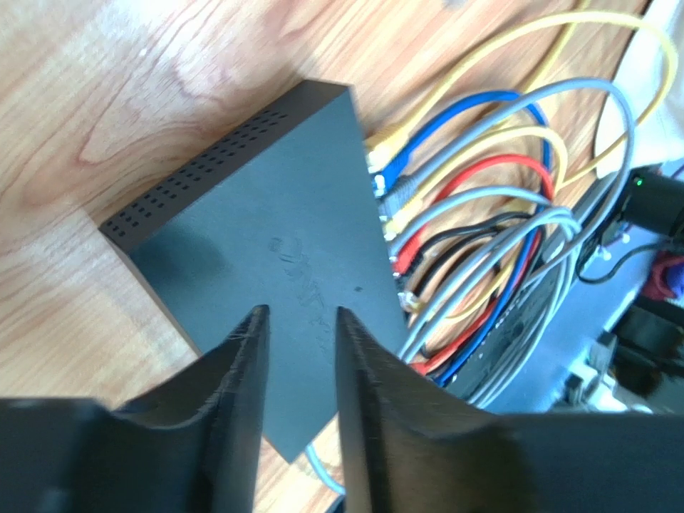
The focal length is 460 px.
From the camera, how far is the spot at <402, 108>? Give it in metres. Roughly 0.236 metres.
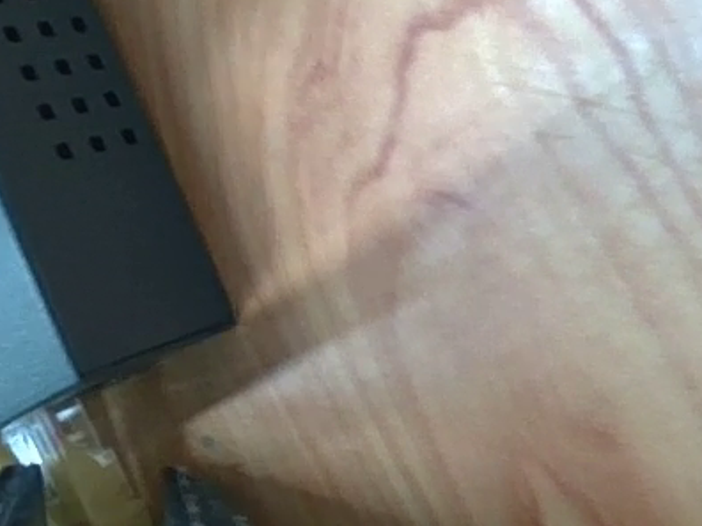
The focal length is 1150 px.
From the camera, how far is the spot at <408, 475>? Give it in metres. Roughly 0.122 metres.
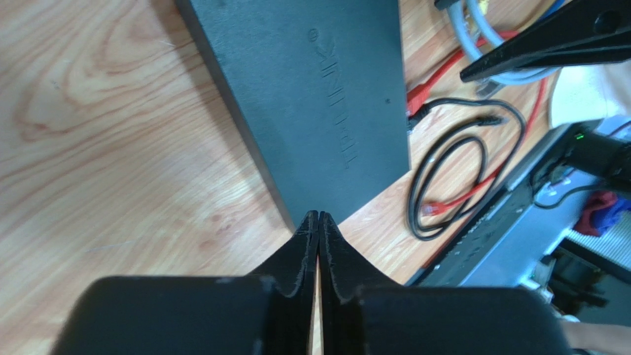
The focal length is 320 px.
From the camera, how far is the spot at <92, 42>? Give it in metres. Roughly 0.120 metres.
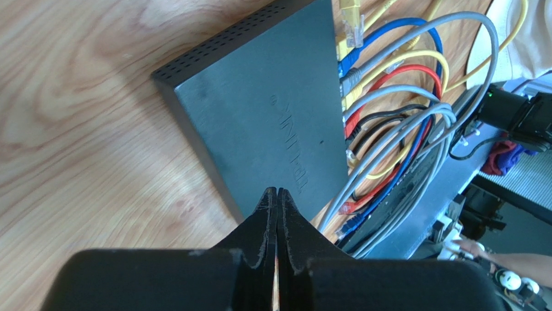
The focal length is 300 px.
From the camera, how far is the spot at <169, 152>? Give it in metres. Roughly 0.171 metres.
